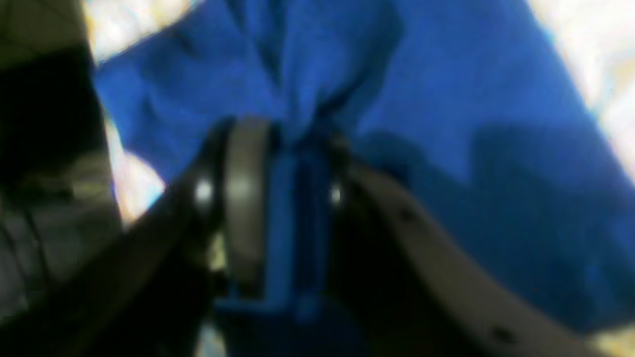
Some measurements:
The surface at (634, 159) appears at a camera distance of 18 cm.
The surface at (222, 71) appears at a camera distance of 18 cm.
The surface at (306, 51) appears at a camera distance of 17 cm.
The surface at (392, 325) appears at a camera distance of 8 cm.
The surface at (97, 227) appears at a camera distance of 26 cm.
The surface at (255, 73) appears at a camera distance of 17 cm.
